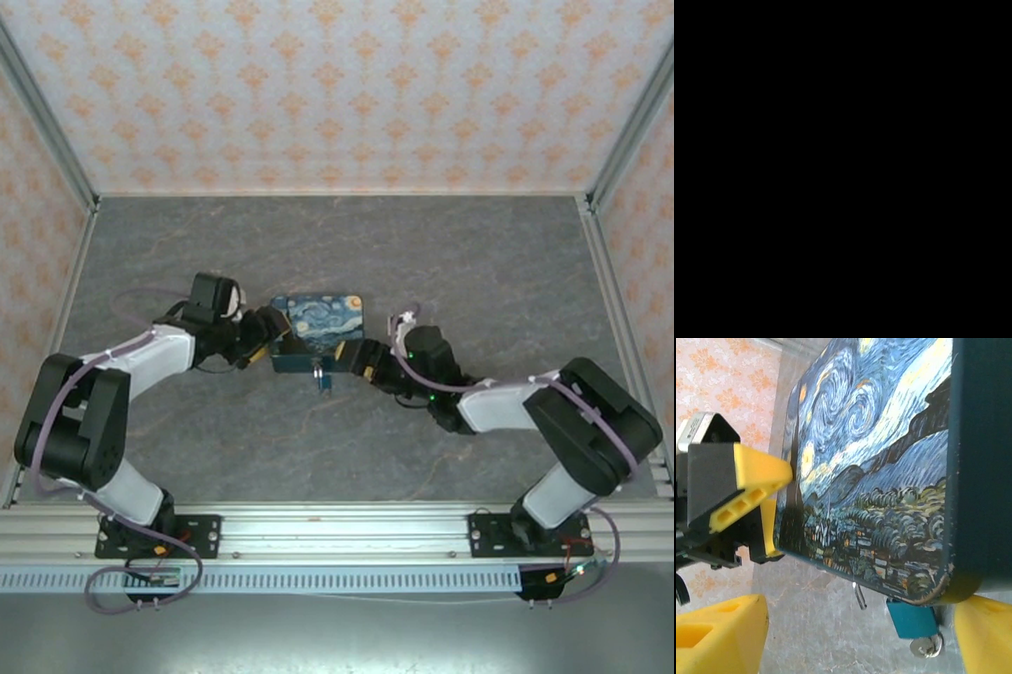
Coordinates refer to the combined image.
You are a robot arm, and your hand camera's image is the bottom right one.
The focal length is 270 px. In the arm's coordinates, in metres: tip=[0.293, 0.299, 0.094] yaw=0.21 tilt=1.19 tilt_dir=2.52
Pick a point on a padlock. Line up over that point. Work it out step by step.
Padlock: at (910, 618)
Going straight down, the gripper lands at: (867, 606)
Gap right in the image ≈ -0.042 m, ignoring height (the point only appears right of the landing spot because of the viewpoint)
Gap up in the image ≈ -0.010 m
Image right, in the arm's axes = (cos(yaw), sin(yaw)) = (cos(0.21), sin(0.21)) = (0.978, 0.208)
Image up, in the arm's axes = (-sin(yaw), cos(yaw)) = (-0.208, 0.978)
Move = gap right × image right + gap up × image up = -0.042 × (0.978, 0.208) + (-0.010) × (-0.208, 0.978) = (-0.039, -0.019) m
Target = tip + move = (0.293, 0.299) + (-0.039, -0.019) = (0.254, 0.280) m
Length of the move = √((-0.039)² + (-0.019)²) = 0.043 m
Lined up to begin with (within 0.02 m)? 0.043 ≥ 0.02, so no
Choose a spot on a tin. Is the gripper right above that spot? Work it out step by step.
Tin: at (864, 443)
Going straight down, the gripper lands at: (867, 606)
Gap right in the image ≈ 0.003 m
Gap up in the image ≈ 0.062 m
Image right, in the arm's axes = (cos(yaw), sin(yaw)) = (cos(0.21), sin(0.21)) = (0.978, 0.208)
Image up, in the arm's axes = (-sin(yaw), cos(yaw)) = (-0.208, 0.978)
Move = gap right × image right + gap up × image up = 0.003 × (0.978, 0.208) + 0.062 × (-0.208, 0.978) = (-0.010, 0.061) m
Target = tip + move = (0.293, 0.299) + (-0.010, 0.061) = (0.283, 0.360) m
Length of the move = √((-0.010)² + 0.061²) = 0.062 m
Lined up (within 0.02 m)? 0.062 ≥ 0.02, so no
